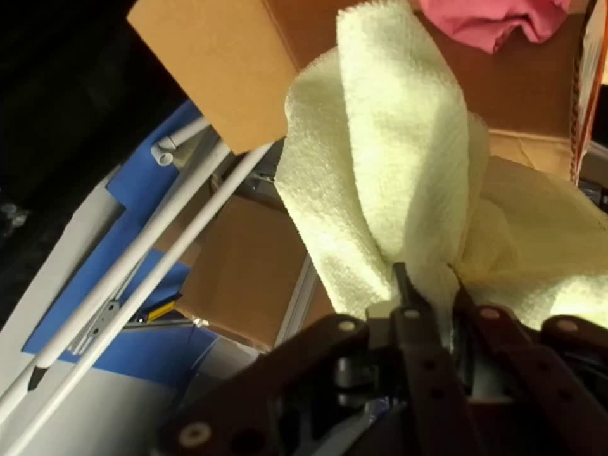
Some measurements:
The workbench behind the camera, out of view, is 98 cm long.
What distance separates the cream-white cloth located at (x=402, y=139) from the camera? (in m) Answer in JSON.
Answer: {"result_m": 0.163}
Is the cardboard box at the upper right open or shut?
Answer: It is open, with its flaps spread out.
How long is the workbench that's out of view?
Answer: 98 cm
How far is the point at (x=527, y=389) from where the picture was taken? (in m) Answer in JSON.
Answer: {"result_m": 0.087}
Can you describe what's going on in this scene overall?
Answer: A dark gripper holds a pale yellowish cloth over an open cardboard box, with a piece of pink fabric near the top. To the left are long white poles, blue and white surfaces, and more brown cardboard. The upper left corner of the view is very dark.
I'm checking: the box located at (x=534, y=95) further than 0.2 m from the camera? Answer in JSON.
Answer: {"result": true}
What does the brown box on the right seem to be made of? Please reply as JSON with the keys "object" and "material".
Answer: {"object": "brown box", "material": "cardboard"}
